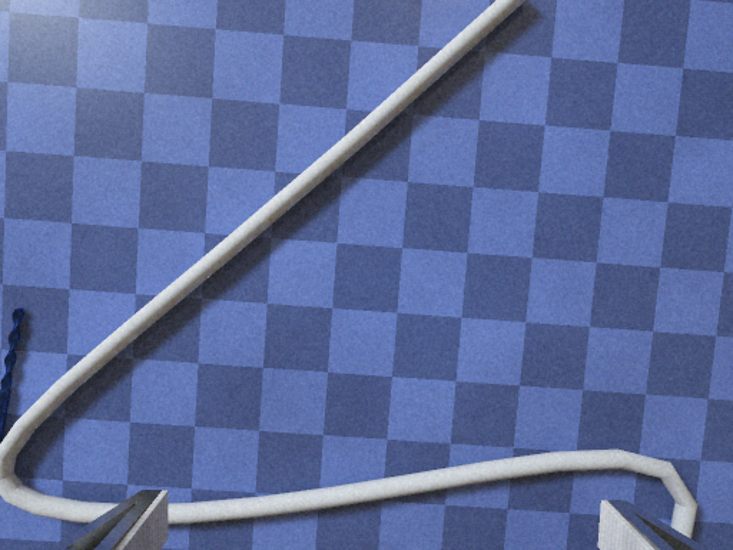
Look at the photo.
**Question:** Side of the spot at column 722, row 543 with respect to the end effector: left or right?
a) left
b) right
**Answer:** b

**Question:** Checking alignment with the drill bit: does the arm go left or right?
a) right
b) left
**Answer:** b

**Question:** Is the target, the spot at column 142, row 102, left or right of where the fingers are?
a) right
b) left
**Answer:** b

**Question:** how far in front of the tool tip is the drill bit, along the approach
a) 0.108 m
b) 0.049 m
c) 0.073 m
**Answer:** b

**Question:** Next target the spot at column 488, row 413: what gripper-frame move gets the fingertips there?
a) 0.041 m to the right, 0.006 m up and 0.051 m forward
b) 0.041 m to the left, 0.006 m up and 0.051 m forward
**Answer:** a

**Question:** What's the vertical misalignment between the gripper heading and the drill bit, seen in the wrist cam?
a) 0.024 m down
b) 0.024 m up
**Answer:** b

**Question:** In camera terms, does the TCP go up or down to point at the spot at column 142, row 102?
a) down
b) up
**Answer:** b

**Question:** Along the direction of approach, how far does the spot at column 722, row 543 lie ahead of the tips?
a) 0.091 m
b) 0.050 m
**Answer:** b

